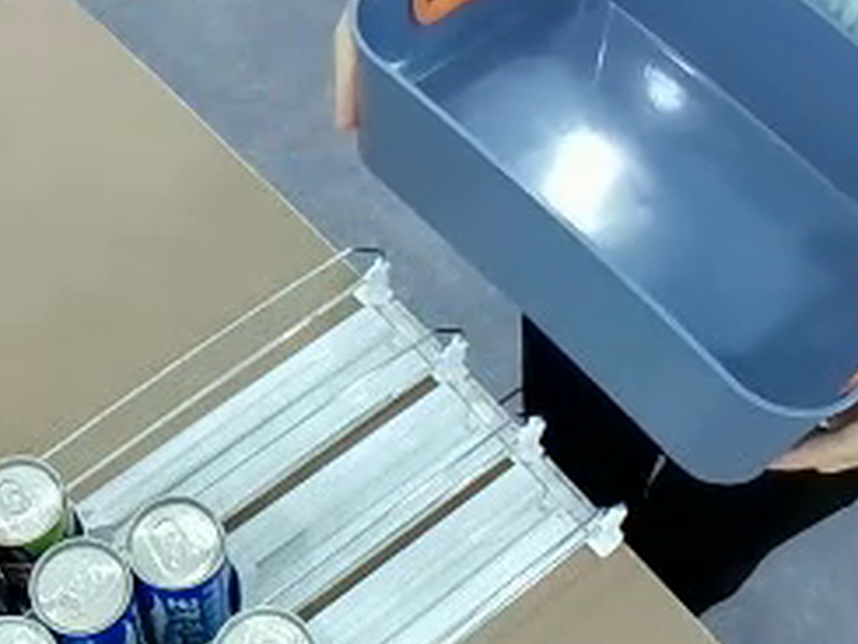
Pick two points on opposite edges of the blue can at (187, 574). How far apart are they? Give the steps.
Actual size: about 4.5 cm
Edge pixels: (142, 586), (230, 564)
Size in pixels = sqrt((230 - 142)^2 + (586 - 564)^2) = 91 px
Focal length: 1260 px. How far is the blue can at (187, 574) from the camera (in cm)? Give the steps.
Distance from the camera = focal length * actual size / size in pixels = 1260 * 4.5 / 91 = 62.3 cm
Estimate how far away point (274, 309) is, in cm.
84.7
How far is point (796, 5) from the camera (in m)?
0.551
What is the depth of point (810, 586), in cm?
172.3
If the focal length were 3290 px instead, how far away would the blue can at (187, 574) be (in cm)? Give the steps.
Distance from the camera = focal length * actual size / size in pixels = 3290 * 4.5 / 91 = 162.7 cm
